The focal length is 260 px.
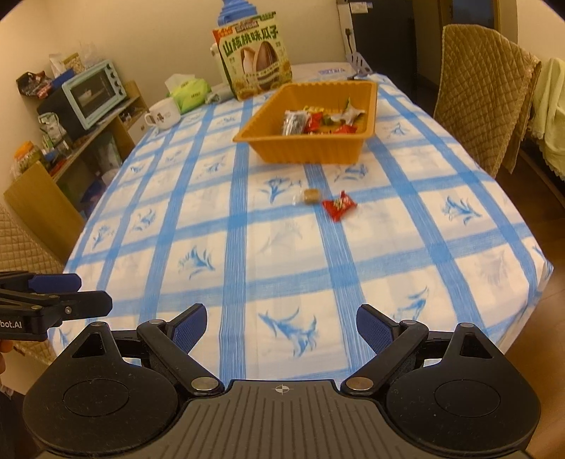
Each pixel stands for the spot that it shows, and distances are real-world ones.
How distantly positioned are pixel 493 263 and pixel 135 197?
2.025 ft

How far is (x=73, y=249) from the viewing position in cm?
43.8

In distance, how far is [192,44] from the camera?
3.516 ft

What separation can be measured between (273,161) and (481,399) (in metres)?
0.428

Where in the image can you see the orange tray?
(311, 150)

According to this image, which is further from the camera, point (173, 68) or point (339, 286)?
point (173, 68)

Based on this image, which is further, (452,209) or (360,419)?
(452,209)

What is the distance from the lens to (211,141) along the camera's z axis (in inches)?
21.78

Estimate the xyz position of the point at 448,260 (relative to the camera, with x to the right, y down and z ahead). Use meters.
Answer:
(0.185, 0.018, 0.253)

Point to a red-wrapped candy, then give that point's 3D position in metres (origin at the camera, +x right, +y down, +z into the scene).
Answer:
[339,206], at (0.070, -0.047, 0.317)

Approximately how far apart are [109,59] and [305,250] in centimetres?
168.3

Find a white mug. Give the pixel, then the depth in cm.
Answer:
(164, 115), 67.0 cm

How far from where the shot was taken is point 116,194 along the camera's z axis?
0.526m

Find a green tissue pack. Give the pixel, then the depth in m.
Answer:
(191, 90), 0.742 m

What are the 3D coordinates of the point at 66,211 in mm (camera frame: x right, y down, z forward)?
(-849, -131, 781)

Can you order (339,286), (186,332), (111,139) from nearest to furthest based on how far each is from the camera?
(186,332), (339,286), (111,139)

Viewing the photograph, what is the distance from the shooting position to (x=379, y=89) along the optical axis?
0.573 meters

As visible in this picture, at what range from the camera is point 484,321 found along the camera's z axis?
200mm

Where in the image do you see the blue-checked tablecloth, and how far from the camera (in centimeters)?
[247,254], 32.0 centimeters

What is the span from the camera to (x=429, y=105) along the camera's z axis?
1988 mm

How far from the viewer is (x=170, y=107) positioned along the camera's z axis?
2.206 feet

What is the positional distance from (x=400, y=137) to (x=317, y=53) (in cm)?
112.0
